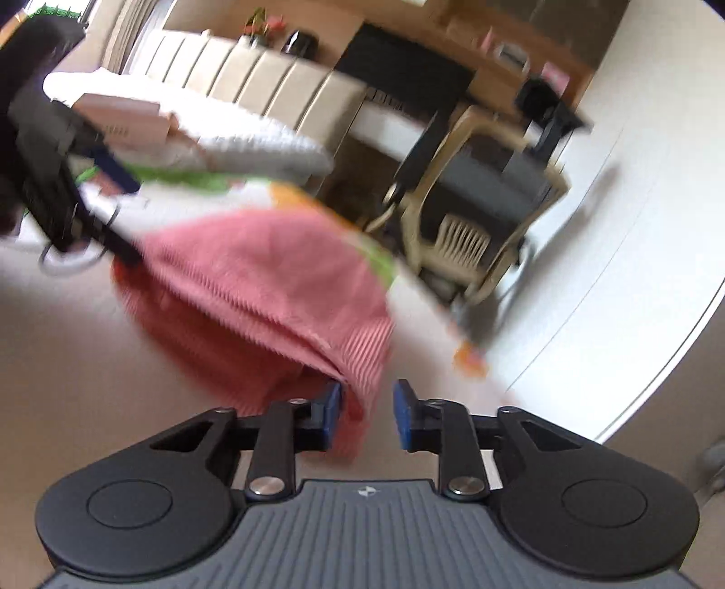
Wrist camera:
Operator: How distant is the point at <257, 207> from the point at <468, 102> (cm)?
Robot: approx. 165.8 cm
Operator: whether the point at <616, 103> is farther from the viewer than the garment at <281, 289>
True or false?
Robot: true
Operator: Compute the depth of the point at <143, 137> in camera coordinates. I need it in cm.
Robot: approx. 42.5 cm
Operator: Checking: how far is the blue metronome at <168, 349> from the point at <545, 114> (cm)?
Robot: I don't see any blue metronome in this image.
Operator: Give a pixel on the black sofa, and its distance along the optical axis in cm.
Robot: The camera can't see the black sofa from here.
